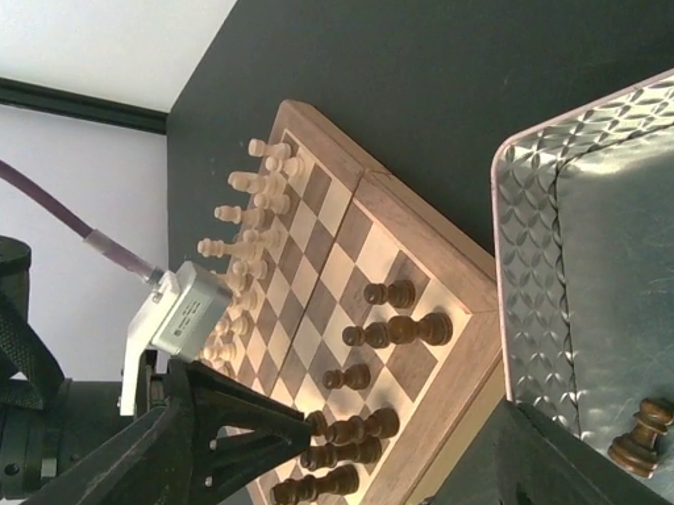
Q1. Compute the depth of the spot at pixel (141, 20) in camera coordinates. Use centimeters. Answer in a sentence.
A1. Relative to the camera, the spot at pixel (141, 20) sits at a depth of 66.2 centimeters.

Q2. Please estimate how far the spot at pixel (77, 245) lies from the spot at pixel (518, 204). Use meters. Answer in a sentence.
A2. The distance of the spot at pixel (77, 245) from the spot at pixel (518, 204) is about 0.714 meters.

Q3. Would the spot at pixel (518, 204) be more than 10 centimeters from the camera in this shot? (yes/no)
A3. Yes

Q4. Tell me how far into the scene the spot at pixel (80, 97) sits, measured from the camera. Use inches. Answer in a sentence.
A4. From where the picture was taken, the spot at pixel (80, 97) is about 31.5 inches away.

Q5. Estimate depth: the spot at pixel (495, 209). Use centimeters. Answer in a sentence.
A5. In this image, the depth of the spot at pixel (495, 209) is roughly 21.0 centimeters.

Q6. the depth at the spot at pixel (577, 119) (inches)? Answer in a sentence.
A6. Measured from the camera, the spot at pixel (577, 119) is 7.4 inches away.

